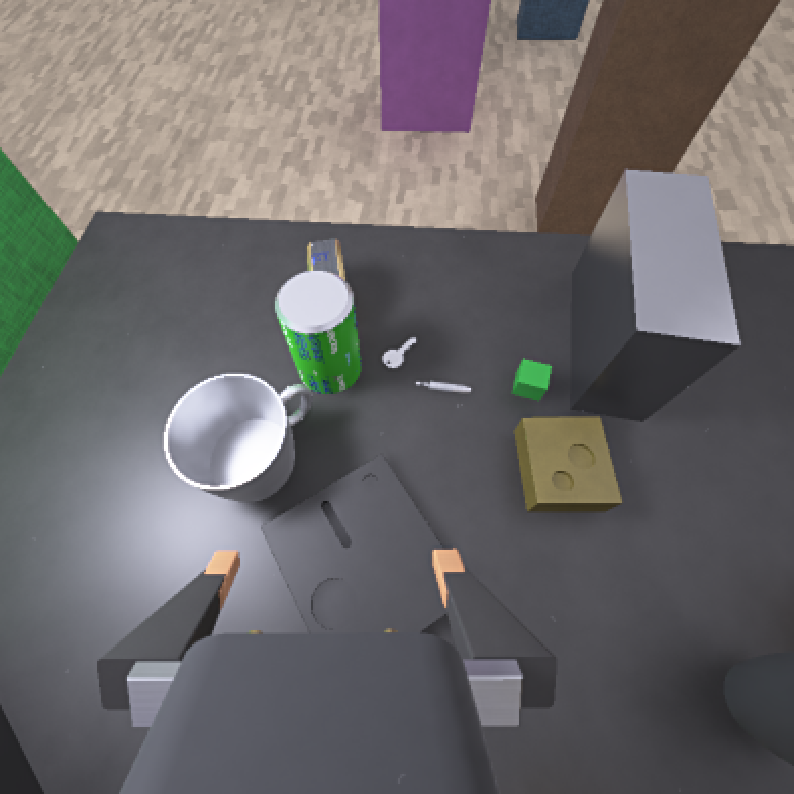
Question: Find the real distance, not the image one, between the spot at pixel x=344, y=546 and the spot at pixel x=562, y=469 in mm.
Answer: 196

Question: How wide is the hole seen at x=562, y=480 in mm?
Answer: 17

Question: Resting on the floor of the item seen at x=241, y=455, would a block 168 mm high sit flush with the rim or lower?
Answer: no

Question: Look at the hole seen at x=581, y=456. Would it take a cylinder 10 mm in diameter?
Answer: yes

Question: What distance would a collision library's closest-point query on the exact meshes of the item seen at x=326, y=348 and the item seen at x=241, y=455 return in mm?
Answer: 17

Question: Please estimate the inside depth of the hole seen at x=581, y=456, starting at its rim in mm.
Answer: 4

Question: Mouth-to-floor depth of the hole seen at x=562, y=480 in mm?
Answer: 6

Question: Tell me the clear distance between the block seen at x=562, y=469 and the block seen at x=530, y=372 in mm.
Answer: 31

